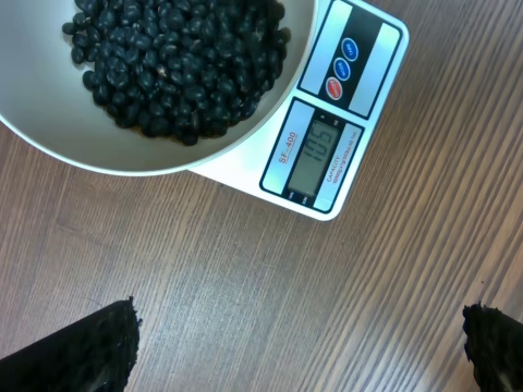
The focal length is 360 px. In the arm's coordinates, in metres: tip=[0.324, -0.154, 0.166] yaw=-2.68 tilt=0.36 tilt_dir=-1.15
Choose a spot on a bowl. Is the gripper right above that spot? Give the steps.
Bowl: pixel (20, 71)
Where the gripper would land: (304, 219)
Error right in the image ≈ -0.148 m
Error up in the image ≈ 0.089 m
Image right, in the arm's axes = (cos(yaw), sin(yaw)) = (cos(-2.68), sin(-2.68)) = (-0.895, -0.445)
Image up, in the arm's axes = (-sin(yaw), cos(yaw)) = (0.445, -0.895)
Move = error right × image right + error up × image up = -0.148 × (-0.895, -0.445) + 0.089 × (0.445, -0.895) = (0.172, -0.014) m
Target = tip + move = (0.324, -0.154) + (0.172, -0.014) = (0.496, -0.168) m
Length of the move = √(0.172² + (-0.014)²) = 0.173 m
Lined up (within 0.02 m)? 0.173 ≥ 0.02, so no
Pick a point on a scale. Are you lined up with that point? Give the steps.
Scale: pixel (293, 167)
Where the gripper would land: (304, 219)
Error right in the image ≈ -0.009 m
Error up in the image ≈ 0.041 m
Image right, in the arm's axes = (cos(yaw), sin(yaw)) = (cos(-2.68), sin(-2.68)) = (-0.895, -0.445)
Image up, in the arm's axes = (-sin(yaw), cos(yaw)) = (0.445, -0.895)
Move = error right × image right + error up × image up = -0.009 × (-0.895, -0.445) + 0.041 × (0.445, -0.895) = (0.026, -0.033) m
Target = tip + move = (0.324, -0.154) + (0.026, -0.033) = (0.350, -0.187) m
Length of the move = √(0.026² + (-0.033)²) = 0.042 m
Lined up (within 0.02 m)? 0.042 ≥ 0.02, so no
